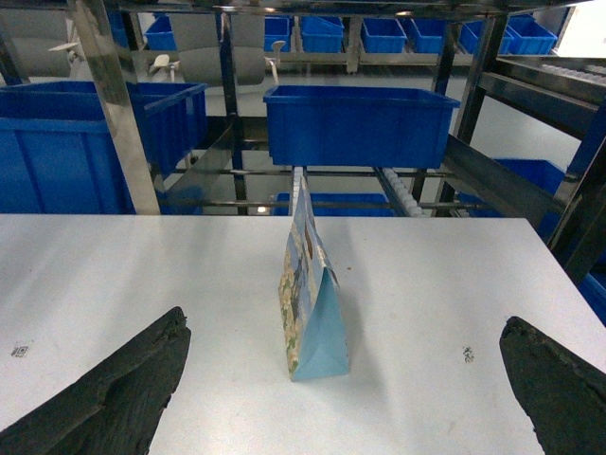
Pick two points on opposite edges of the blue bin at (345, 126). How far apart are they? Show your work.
Real size: about 43.1 cm
Edges: (268, 125), (448, 128)
Apparent size = sqrt((448 - 268)^2 + (128 - 125)^2) = 180 px
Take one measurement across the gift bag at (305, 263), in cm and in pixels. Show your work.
Real size: about 16.4 cm
Edges: (298, 200), (320, 376)
Apparent size = sqrt((320 - 298)^2 + (376 - 200)^2) = 177 px
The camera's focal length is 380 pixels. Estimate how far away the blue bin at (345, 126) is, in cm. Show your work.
Depth = focal length * real size / apparent size = 380 * 43.1 / 180 = 91.0 cm
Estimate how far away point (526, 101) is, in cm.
87.3
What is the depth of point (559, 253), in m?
0.64
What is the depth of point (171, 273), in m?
0.47
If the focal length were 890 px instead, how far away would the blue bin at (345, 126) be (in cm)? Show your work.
Depth = focal length * real size / apparent size = 890 * 43.1 / 180 = 213.1 cm
